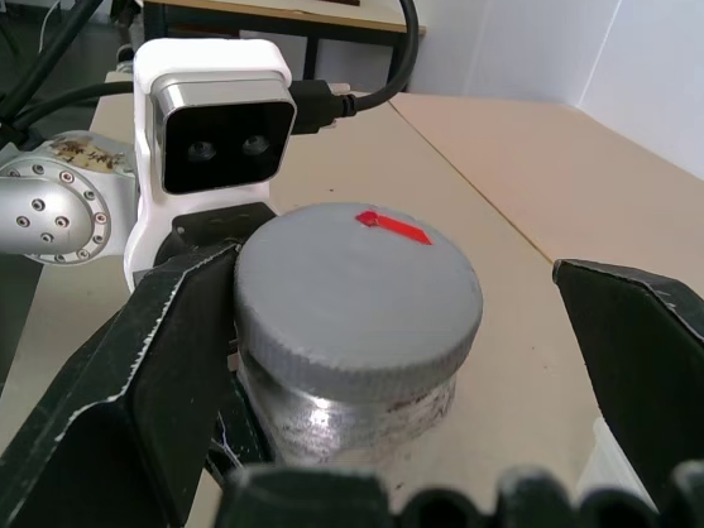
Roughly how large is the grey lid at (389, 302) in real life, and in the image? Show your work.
True size ≈ 4.4 cm
Edges: (235, 302), (482, 302)
Size in the image = 482 - 235 = 247 px
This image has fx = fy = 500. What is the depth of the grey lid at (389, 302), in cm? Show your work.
Depth = focal length * true size / size in the image = 500 * 4.4 / 247 = 8.9 cm
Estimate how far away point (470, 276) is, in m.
0.095
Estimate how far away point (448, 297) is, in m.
0.089
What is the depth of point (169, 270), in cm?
7.5
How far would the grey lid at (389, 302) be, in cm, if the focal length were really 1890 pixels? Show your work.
Depth = focal length * true size / size in the image = 1890 * 4.4 / 247 = 33.7 cm
